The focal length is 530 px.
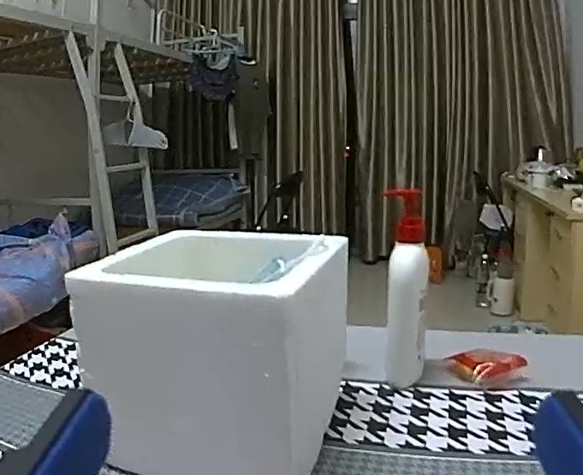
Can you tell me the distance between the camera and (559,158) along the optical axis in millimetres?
3556

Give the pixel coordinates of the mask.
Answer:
(282, 265)

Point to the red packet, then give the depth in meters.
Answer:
(489, 366), 0.501 meters

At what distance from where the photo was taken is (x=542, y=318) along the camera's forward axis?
2.561 m

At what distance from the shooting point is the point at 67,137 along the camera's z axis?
3309mm

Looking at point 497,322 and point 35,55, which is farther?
point 497,322

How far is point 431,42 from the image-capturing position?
12.044ft

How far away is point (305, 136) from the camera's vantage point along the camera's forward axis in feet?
13.249

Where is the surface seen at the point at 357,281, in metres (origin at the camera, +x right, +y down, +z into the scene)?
(0.452, 0.303, 3.592)

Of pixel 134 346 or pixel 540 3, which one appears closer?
pixel 134 346

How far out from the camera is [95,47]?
2044 millimetres

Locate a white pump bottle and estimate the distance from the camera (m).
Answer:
(406, 295), 0.496 m

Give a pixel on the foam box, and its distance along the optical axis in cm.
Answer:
[207,363], 32.6 cm

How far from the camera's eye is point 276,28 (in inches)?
155.29

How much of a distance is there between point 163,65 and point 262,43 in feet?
3.698

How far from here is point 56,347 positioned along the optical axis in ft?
2.044

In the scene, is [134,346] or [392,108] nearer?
[134,346]

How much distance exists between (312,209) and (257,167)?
553 millimetres

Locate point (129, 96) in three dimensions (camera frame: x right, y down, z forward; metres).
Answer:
(-0.740, -0.638, 2.256)

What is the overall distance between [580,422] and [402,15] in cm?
406.2

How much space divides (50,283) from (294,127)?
108.27 inches
